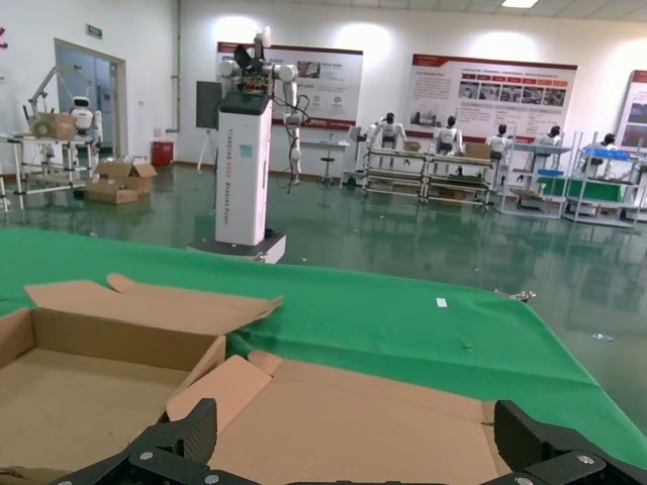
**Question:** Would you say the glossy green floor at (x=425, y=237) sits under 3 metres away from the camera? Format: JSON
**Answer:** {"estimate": false}

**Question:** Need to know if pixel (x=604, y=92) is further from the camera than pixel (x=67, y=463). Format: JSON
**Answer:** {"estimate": true}

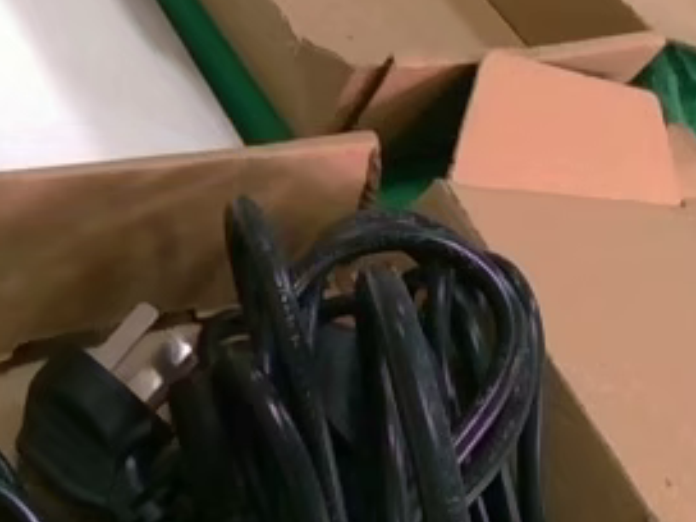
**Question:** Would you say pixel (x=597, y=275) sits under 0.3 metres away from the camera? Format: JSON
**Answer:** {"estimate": false}

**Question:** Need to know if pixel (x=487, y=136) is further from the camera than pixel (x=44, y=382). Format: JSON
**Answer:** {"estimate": true}

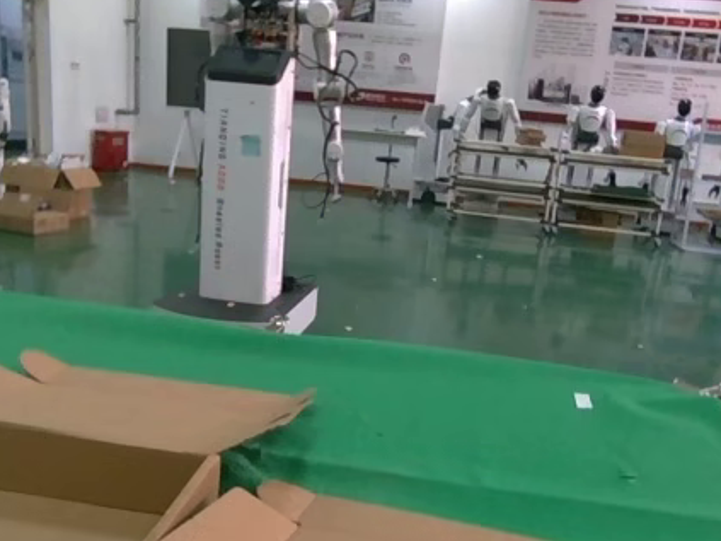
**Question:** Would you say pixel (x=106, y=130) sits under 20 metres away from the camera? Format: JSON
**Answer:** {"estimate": true}

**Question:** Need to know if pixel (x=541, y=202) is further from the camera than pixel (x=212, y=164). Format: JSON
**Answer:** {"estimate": true}

